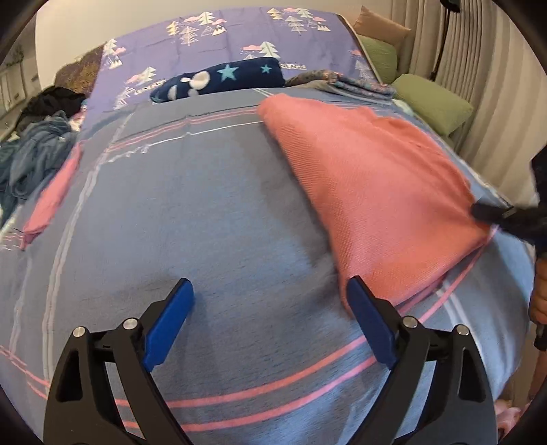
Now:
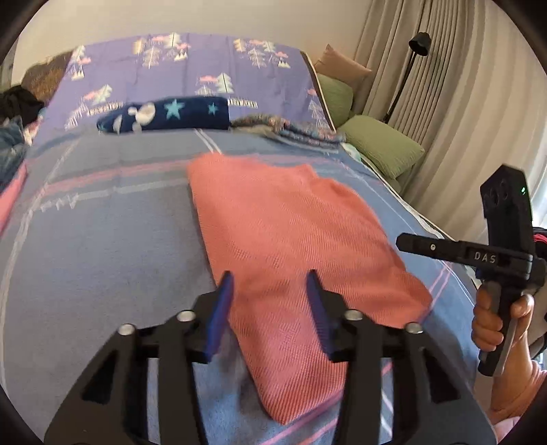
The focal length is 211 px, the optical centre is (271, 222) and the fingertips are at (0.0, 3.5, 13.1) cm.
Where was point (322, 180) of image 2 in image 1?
[381, 118]
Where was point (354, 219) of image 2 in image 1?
[415, 144]
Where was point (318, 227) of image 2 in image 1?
[387, 149]
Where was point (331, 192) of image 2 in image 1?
[391, 126]
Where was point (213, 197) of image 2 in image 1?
[291, 125]
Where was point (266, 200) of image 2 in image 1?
[338, 129]
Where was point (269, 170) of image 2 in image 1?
[333, 109]
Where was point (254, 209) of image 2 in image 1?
[329, 132]
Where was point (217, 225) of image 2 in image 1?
[300, 142]
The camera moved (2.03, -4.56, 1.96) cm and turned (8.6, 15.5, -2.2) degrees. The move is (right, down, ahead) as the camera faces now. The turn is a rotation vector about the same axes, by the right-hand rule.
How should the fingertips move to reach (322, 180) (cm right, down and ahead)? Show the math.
Match in image 1: (381, 118)
Lens distortion: too large to triangulate
Estimated depth ≈ 28.4 cm
Right of the camera ≈ 7.1 cm
Down from the camera ≈ -5.8 cm
Offset = (right, down, depth) - fingertips = (7.1, -5.8, 28.4) - (0.0, 3.5, 13.1) = (7.1, -9.3, 15.3) cm
If I closed now, would that point be between the fingertips? no
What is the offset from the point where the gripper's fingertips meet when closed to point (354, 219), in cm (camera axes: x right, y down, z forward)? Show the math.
Match in image 1: (415, 144)
Lens distortion: too large to triangulate
Estimated depth ≈ 21.1 cm
Right of the camera ≈ 8.7 cm
Down from the camera ≈ -0.2 cm
Offset = (right, down, depth) - fingertips = (8.7, -0.2, 21.1) - (0.0, 3.5, 13.1) = (8.7, -3.7, 8.0) cm
If I closed now, would that point be between the fingertips? no
